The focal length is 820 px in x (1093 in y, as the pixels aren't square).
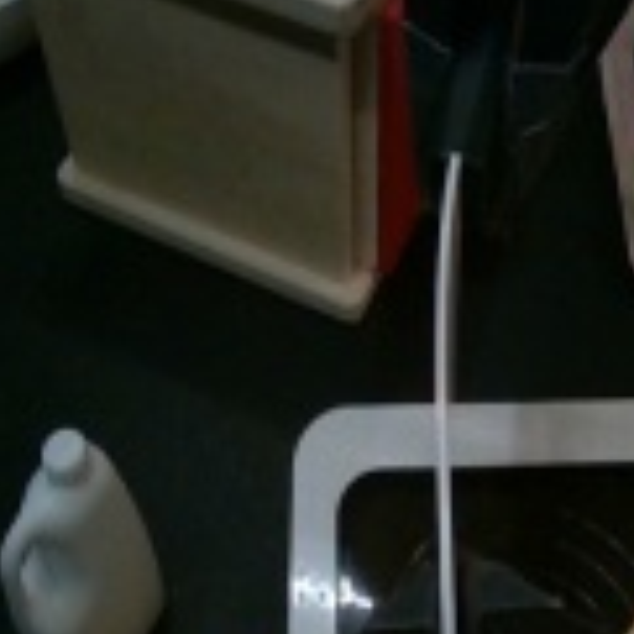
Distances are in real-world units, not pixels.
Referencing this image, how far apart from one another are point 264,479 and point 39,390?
96 mm

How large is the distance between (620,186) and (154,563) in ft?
0.807

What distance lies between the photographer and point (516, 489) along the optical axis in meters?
0.291

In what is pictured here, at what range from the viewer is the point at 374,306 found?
1.144ft

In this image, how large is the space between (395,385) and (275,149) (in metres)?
0.082

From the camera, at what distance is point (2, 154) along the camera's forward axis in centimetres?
41.7

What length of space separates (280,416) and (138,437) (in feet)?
0.176

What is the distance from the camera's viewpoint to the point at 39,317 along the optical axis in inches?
13.95

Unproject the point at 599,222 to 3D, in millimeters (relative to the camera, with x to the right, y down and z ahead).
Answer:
(133, -34, 375)

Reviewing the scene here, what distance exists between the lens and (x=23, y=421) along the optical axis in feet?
1.069

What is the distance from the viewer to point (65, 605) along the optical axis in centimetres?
24.2

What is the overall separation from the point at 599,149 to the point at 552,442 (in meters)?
0.154

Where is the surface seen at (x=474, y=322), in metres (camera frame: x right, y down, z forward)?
(0.067, 0.002, 0.342)

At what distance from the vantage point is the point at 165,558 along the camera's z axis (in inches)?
11.37

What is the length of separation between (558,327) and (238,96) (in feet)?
0.481

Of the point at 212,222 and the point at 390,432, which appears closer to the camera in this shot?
the point at 390,432

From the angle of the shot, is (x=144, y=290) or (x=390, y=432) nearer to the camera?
(x=390, y=432)

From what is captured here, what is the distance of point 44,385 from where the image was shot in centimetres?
33.5

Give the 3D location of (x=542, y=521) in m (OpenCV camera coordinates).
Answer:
(0.081, 0.055, 0.283)

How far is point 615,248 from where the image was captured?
14.39 inches

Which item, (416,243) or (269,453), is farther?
(416,243)
